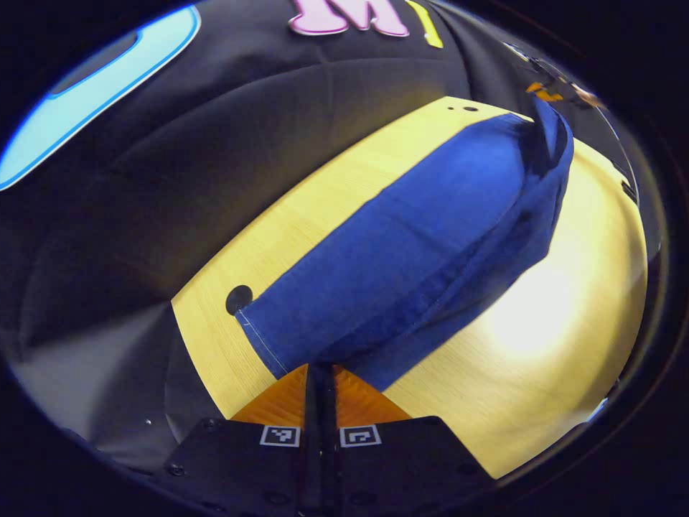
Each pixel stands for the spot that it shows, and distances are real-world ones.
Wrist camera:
Prompt: Estimate the distance that separates the spot at 490,210 and the spot at 262,95.
Response: 370 millimeters

Prompt: What's the camera's distance to the spot at 423,148?
Response: 419 millimeters

Prompt: Which of these two is further from the camera: the spot at 262,95, the spot at 446,174?
Response: the spot at 446,174

Prompt: Compute the depth of the spot at 490,210 in camera coordinates.
Response: 297 millimeters

Prompt: What's the depth of the spot at 163,248 in this frame?
Response: 266 millimeters

Prompt: Give the depth of the spot at 181,266 relative to the camera.
Response: 328 millimeters

